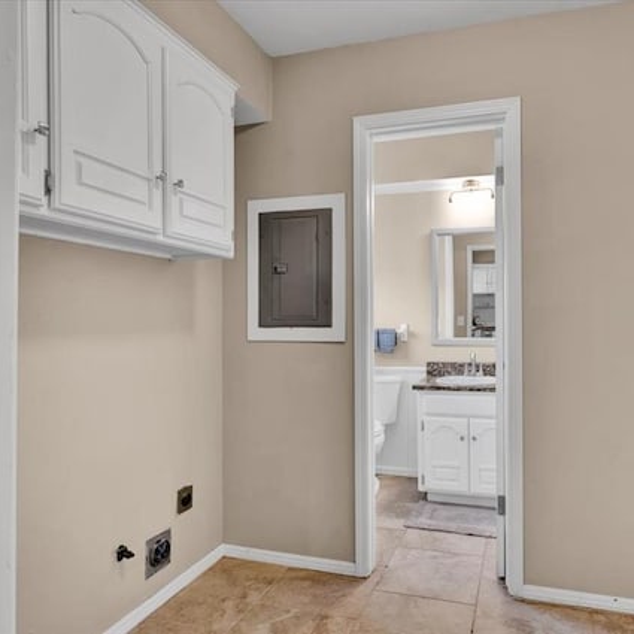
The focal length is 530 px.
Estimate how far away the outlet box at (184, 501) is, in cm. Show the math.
Edges: (184, 485), (183, 512)
Real size ≈ 11.9 cm
Size in pixels = √((184 − 183)² + (512 − 485)²) = 27 px
Depth = focal length × real size / size in pixels = 530 × 11.9 / 27 = 233.6 cm
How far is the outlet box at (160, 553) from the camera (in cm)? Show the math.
Edges: (169, 528), (145, 578)
Real size ≈ 22.7 cm
Size in pixels = √((169 − 145)² + (578 − 528)²) = 55 px
Depth = focal length × real size / size in pixels = 530 × 22.7 / 55 = 218.7 cm
